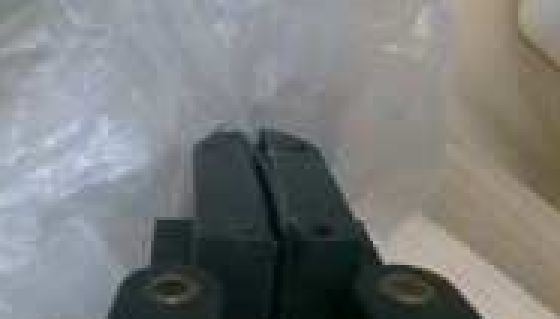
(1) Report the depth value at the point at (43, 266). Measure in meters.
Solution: Roughly 0.087 meters from the viewpoint.
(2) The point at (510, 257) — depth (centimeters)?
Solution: Around 13.0 centimeters.
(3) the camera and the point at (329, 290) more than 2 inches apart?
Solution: yes
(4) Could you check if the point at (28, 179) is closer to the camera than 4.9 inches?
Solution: yes
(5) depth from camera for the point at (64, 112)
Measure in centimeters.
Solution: About 9.0 centimeters.
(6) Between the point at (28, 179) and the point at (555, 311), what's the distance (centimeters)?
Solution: roughly 10.0 centimeters
